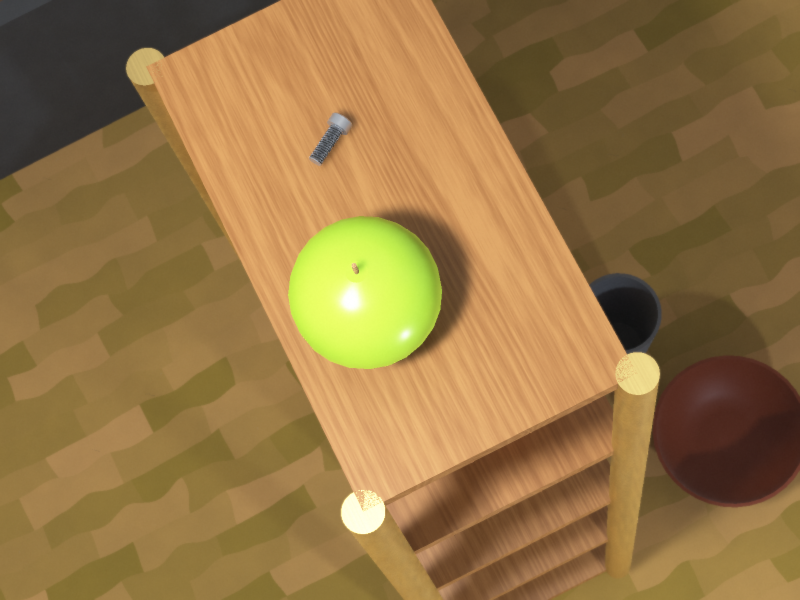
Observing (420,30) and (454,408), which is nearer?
(454,408)

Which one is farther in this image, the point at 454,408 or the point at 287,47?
the point at 287,47

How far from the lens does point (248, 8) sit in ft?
5.342

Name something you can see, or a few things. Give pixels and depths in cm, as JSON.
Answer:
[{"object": "bowl", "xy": [729, 431], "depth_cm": 155.4}]

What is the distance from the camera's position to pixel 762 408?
1.553 meters

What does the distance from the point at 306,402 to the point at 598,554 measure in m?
0.288

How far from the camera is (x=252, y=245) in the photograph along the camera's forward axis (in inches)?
36.89

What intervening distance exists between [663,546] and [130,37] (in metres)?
0.633

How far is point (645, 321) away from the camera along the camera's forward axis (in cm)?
154.5

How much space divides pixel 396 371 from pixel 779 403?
2.332 ft

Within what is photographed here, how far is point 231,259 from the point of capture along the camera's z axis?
1648 millimetres

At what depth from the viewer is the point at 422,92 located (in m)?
0.952

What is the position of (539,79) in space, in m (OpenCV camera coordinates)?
(0.128, -0.203, 1.668)

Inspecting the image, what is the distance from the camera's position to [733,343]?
1.580m

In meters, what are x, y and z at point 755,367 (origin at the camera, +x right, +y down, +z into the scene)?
(0.301, 0.057, 1.535)

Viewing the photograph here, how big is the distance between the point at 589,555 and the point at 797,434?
0.202 meters

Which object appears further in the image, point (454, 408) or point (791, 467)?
point (791, 467)

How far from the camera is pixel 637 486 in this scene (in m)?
1.139
